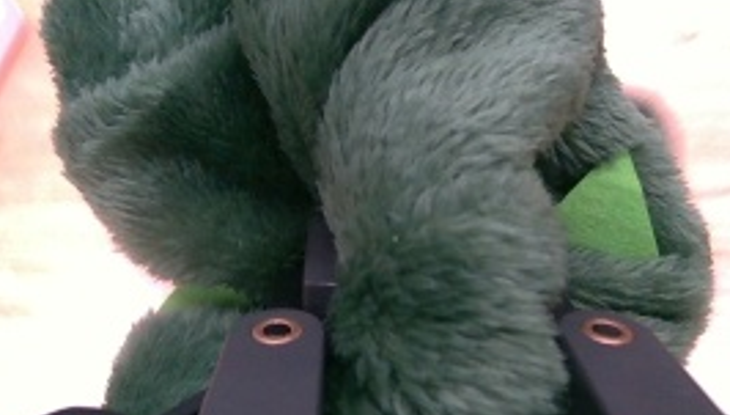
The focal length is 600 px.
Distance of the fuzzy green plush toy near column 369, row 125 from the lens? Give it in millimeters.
Depth: 80 mm.
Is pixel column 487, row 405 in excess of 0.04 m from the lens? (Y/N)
Y
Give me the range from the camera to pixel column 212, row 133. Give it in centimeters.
Depth: 10.1 cm.
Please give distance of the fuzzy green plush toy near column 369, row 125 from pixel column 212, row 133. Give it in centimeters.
Straight line: 3.4 cm.
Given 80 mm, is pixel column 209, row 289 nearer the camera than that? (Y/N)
N
